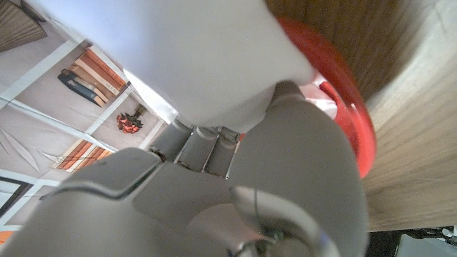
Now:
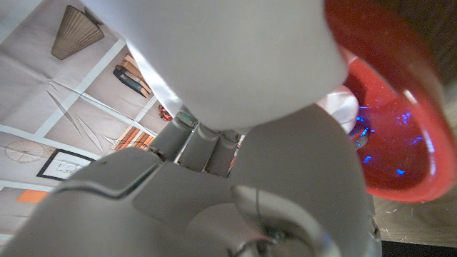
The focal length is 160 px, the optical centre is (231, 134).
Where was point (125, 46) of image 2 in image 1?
[76, 49]
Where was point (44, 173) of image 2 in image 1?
out of view
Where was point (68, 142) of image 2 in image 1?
out of view
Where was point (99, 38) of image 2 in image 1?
[39, 37]
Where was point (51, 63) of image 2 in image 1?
out of view
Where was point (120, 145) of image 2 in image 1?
[65, 162]
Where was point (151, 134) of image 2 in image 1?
[106, 148]
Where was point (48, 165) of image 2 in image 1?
out of view
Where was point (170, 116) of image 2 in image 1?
[131, 128]
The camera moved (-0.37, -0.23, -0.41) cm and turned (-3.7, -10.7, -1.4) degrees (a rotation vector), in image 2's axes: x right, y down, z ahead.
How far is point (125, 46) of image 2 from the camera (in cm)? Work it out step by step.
Same point in image 1: (76, 49)
Lens distortion: small, but non-square pixels can throw off triangulation
Estimated depth ~ 46.2 cm
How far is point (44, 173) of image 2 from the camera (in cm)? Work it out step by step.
Same point in image 1: out of view, so can't triangulate
Estimated depth ~ 47.0 cm
